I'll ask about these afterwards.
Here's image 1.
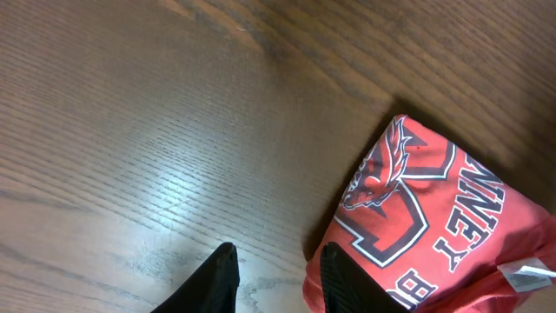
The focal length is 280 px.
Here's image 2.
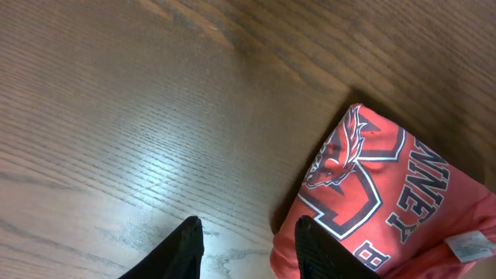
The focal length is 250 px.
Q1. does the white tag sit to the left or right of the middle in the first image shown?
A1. right

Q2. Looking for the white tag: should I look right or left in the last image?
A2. right

